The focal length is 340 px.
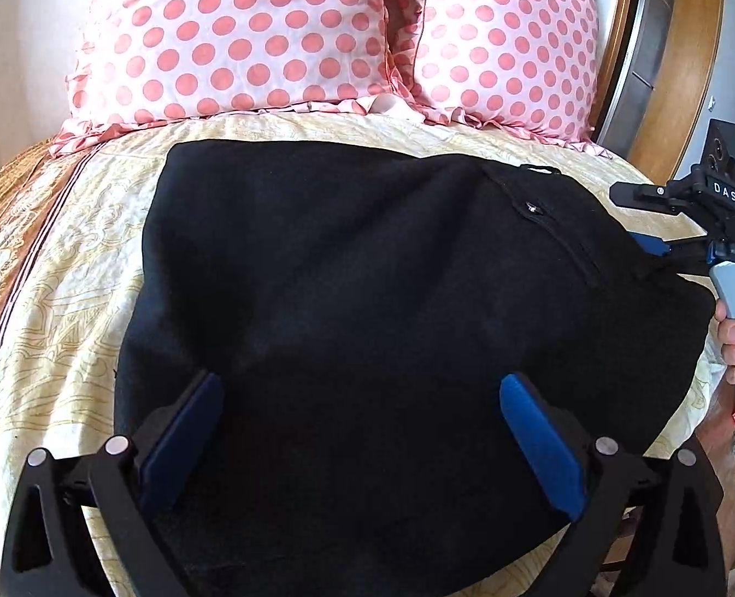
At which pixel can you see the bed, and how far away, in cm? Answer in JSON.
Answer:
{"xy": [90, 231], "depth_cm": 17.5}

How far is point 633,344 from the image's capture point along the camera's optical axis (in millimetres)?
145

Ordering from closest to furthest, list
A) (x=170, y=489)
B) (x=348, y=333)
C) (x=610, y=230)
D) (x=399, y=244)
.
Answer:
(x=170, y=489) → (x=348, y=333) → (x=399, y=244) → (x=610, y=230)

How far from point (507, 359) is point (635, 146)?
1913 mm

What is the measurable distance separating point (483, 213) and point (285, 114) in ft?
0.977

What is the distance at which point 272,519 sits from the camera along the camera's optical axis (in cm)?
8.6

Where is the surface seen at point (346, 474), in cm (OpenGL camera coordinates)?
(-0.7, -5.9, -10.2)

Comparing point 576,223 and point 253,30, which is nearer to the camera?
point 576,223

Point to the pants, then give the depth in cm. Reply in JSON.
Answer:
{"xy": [364, 308], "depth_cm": 14.3}

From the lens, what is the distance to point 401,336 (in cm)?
13.9

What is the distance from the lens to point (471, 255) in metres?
0.172

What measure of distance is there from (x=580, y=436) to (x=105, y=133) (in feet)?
1.664

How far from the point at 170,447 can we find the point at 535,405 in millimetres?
103

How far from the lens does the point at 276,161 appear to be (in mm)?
183

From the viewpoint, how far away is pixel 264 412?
0.366 feet

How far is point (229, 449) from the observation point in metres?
0.099

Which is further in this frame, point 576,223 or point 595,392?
point 576,223

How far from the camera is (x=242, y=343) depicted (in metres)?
0.126

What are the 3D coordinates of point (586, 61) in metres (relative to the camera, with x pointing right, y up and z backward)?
(0.405, 0.426, -0.398)
